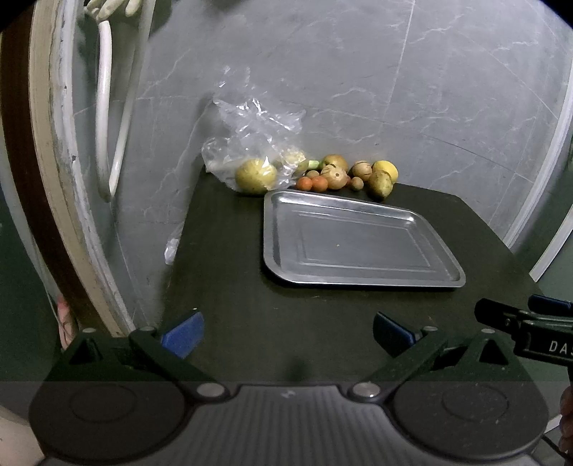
<question>How far away from the viewer does point <323, 241> sit, in mm? Roughly is fine.</question>
<answer>about 387 mm</answer>
<question>Does the camera see point <93, 69> at a greater distance than point <417, 100>? Answer yes or no.</question>
<answer>no</answer>
<question>Please tell me the depth of point <441, 159> as seen from the camera. In mm, please. Roughly is fine.</question>
<answer>about 606 mm</answer>
<question>Point <271, 138> vs point <246, 310>, which is nearer the lens?</question>
<answer>point <246, 310></answer>
<question>What's the distance between point <417, 100> and point <323, 241>, in mm? Roughly is fine.</question>
<answer>about 418 mm</answer>
<question>What's the distance to point <111, 162> from the camera position, in mm? Roughly is fine.</question>
<answer>about 465 mm</answer>
